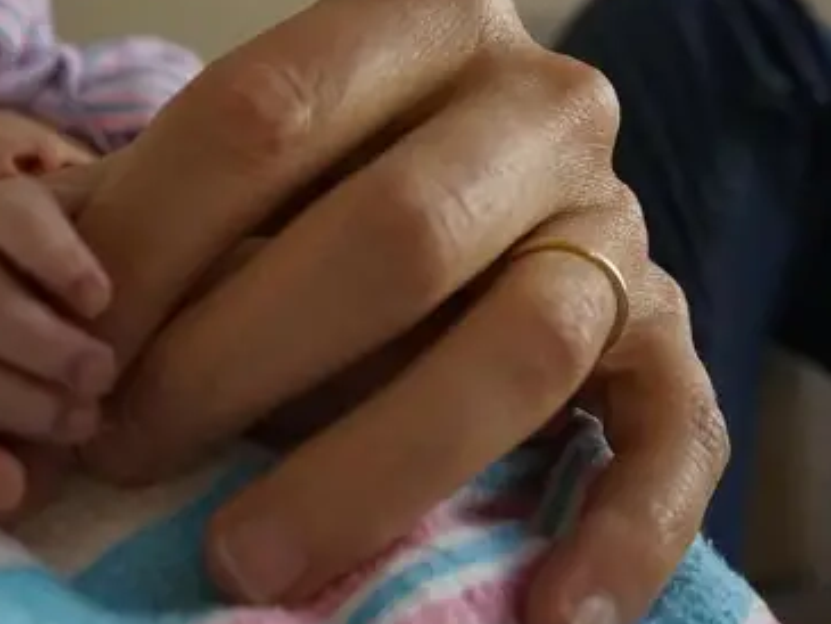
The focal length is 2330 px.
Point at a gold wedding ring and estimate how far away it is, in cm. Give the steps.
Pixel: (599, 267)
Opposite edges: (531, 237), (629, 313)
Size in the image = sqrt((629 - 531)^2 + (313 - 237)^2) = 124 px
Physical size: about 1.8 cm
Depth = focal length * physical size / size in the image = 2330 * 1.8 / 124 = 33.8 cm
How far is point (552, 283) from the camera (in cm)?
32.9
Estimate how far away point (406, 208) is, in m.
0.312
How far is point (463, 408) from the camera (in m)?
0.315
